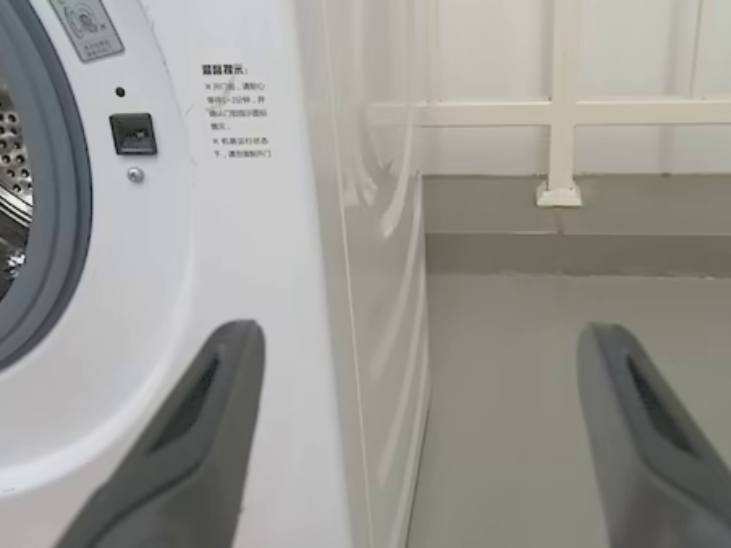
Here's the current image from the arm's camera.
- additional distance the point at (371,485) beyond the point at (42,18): 0.153 m
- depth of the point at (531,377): 1.038 m
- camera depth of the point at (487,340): 1.131 m
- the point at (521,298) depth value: 1.244 m
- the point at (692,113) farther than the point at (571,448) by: 0.392 m
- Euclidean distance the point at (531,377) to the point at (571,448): 0.151 m
